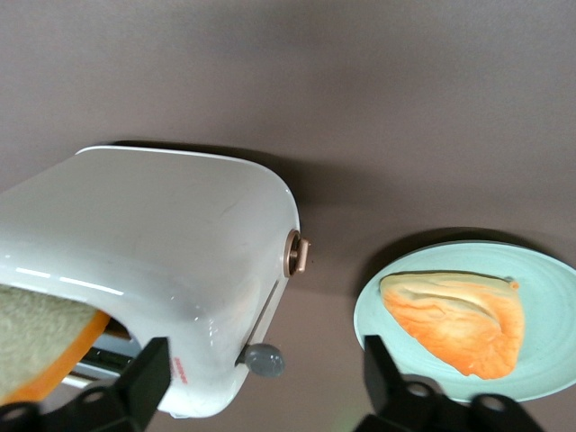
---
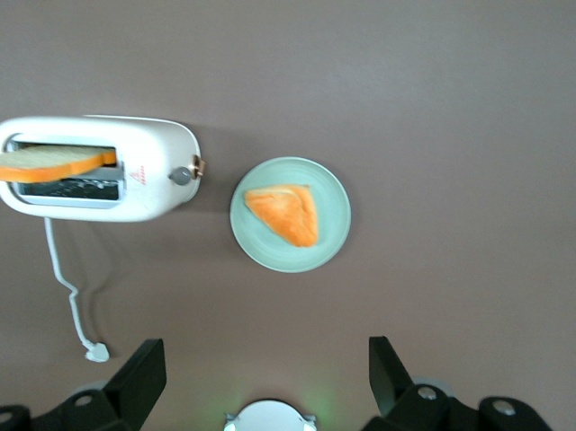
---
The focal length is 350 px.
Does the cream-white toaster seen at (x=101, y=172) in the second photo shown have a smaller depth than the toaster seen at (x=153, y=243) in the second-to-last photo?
no
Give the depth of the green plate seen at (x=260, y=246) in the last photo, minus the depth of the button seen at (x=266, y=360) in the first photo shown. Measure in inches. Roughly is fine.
16 inches
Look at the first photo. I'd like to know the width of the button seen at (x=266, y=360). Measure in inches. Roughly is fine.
1 inch
